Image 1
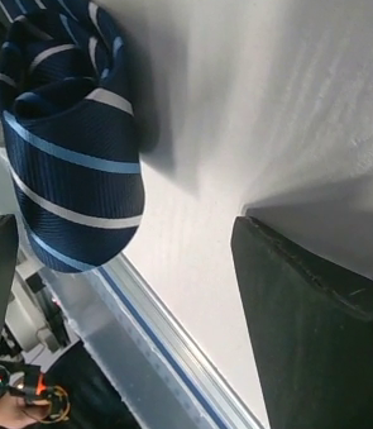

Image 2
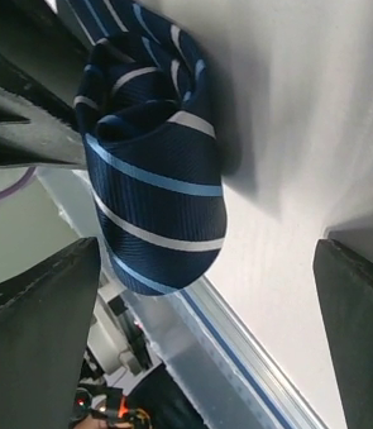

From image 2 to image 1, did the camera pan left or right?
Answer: right
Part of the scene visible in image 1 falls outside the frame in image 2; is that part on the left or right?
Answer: right
